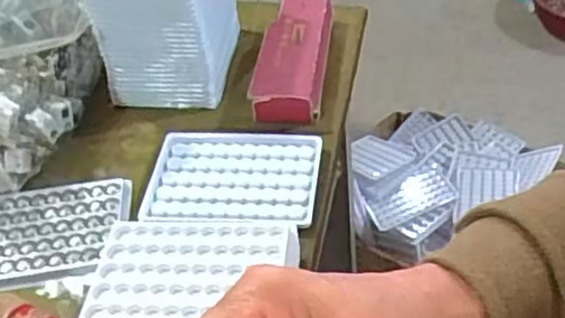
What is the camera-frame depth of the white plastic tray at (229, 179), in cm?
53.6
